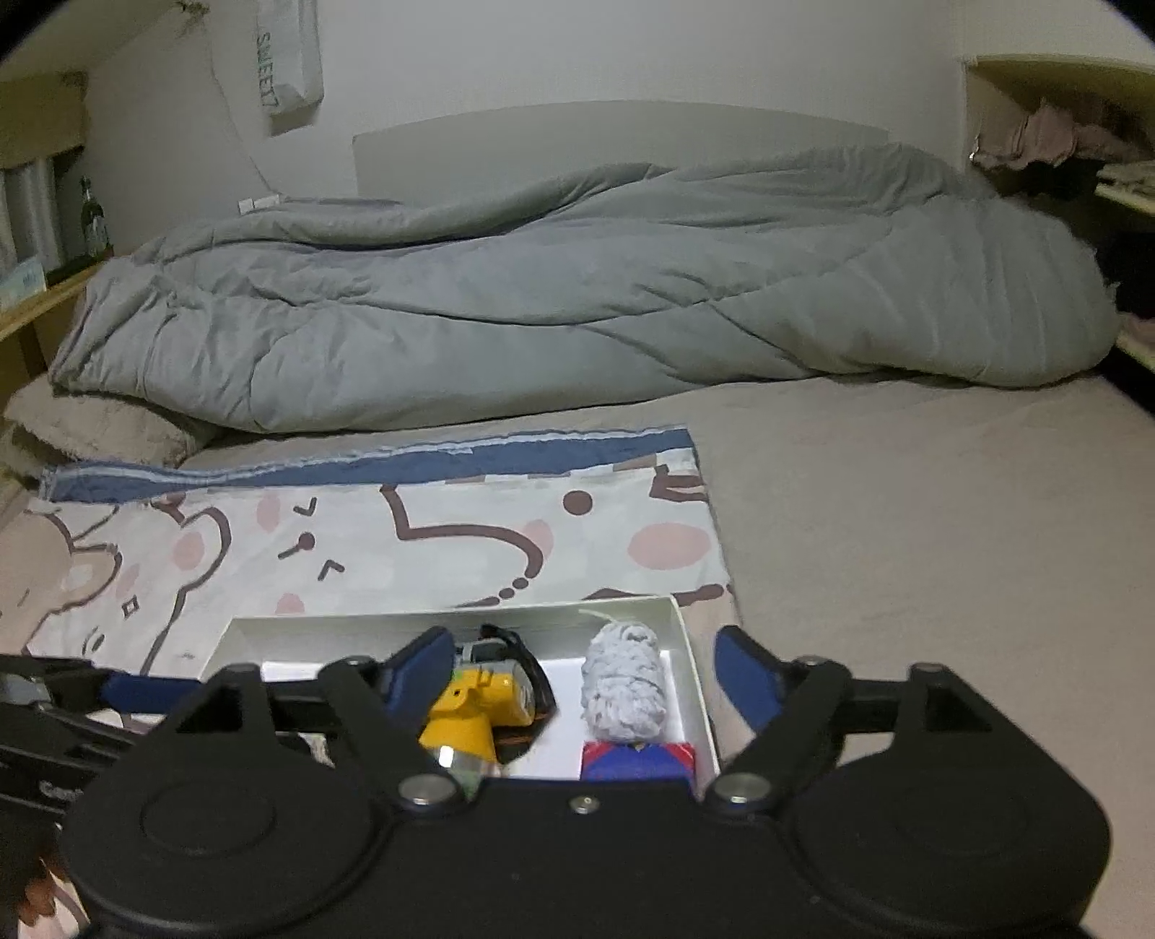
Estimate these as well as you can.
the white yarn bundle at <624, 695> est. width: 1.8 inches
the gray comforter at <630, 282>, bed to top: 11.4 inches
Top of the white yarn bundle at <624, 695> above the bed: 2.2 inches
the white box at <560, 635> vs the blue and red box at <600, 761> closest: The blue and red box
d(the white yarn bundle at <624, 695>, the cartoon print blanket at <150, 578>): 19.3 inches
